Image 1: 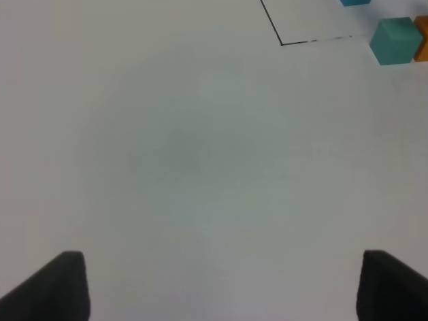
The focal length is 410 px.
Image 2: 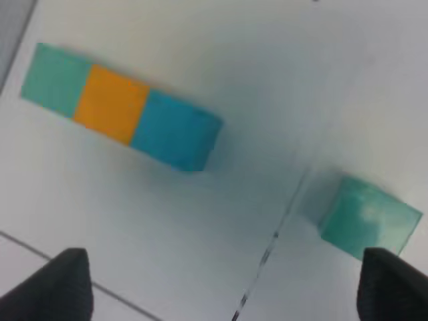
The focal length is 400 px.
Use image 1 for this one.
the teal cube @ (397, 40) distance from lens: 50.2cm
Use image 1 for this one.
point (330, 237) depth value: 38.3cm
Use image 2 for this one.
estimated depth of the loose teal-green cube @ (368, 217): 21.3cm
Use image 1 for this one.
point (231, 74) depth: 50.5cm
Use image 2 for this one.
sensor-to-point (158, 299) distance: 27.8cm
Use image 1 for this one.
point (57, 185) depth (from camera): 39.7cm
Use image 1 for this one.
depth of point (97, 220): 37.8cm
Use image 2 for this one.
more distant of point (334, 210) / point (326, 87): point (326, 87)
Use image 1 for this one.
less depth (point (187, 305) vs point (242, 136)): point (187, 305)
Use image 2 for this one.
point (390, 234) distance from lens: 21.3cm
